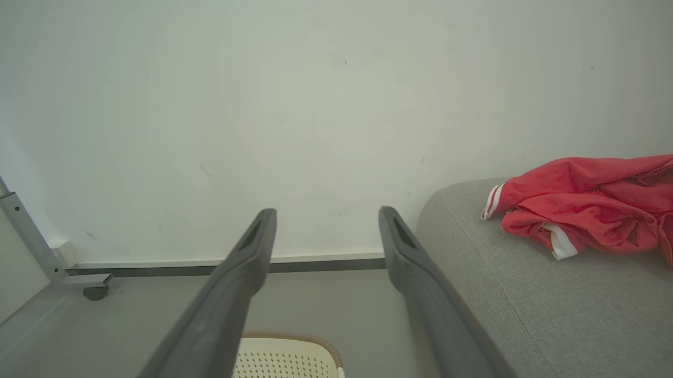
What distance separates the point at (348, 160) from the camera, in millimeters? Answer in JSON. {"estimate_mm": 642}
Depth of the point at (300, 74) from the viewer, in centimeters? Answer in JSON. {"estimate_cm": 56.4}
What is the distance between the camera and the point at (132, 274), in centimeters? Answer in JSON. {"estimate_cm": 83.2}
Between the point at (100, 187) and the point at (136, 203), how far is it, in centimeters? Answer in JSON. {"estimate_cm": 10.7}
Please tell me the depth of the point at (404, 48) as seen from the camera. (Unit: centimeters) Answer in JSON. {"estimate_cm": 53.1}
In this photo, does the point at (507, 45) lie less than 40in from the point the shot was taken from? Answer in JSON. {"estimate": true}
